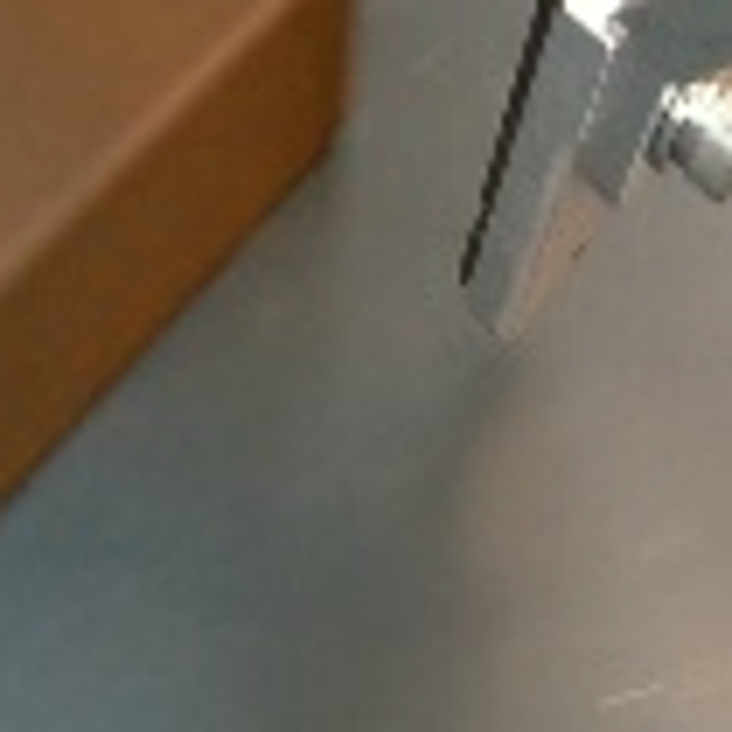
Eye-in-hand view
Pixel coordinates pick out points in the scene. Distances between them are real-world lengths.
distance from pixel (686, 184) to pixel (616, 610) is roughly 5.6 centimeters
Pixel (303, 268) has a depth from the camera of 15.2 centimeters.
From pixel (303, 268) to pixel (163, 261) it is 2.3 centimeters.
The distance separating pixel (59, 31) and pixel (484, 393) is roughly 6.4 centimeters.
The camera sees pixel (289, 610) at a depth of 12.8 centimeters.
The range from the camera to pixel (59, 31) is 12.7 centimeters.
